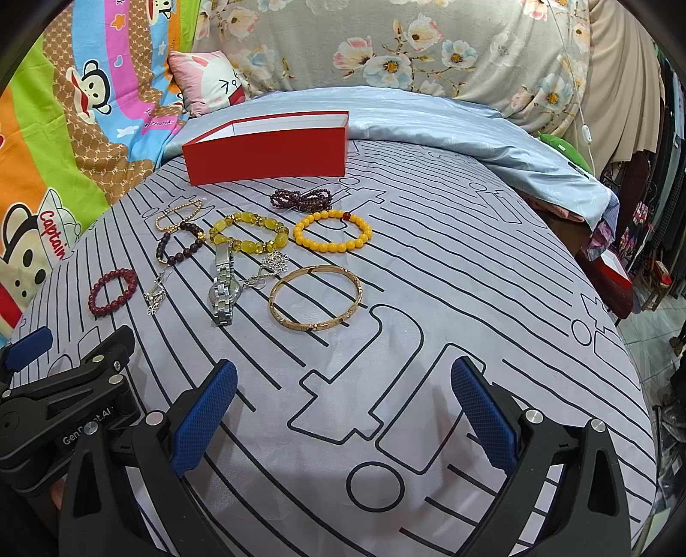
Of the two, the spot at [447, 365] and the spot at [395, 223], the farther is the spot at [395, 223].
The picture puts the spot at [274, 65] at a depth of 86.7 cm.
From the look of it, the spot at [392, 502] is 8.7 cm from the camera.
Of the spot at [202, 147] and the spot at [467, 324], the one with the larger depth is the spot at [202, 147].
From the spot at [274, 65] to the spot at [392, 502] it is 140.7 cm.
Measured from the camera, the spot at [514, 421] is 6.2 cm away.
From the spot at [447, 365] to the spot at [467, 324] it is 3.5 cm.
